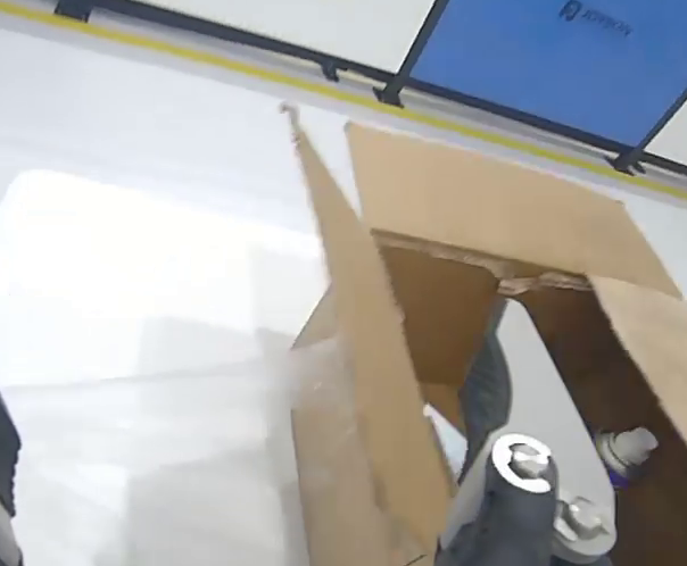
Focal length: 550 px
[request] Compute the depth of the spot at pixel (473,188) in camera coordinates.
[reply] 0.47 m
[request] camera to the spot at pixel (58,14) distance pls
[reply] 2.03 m
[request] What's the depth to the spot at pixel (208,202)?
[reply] 1.61 m
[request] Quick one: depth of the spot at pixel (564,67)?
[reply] 2.67 m
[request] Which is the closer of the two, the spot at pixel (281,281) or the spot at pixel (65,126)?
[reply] the spot at pixel (281,281)
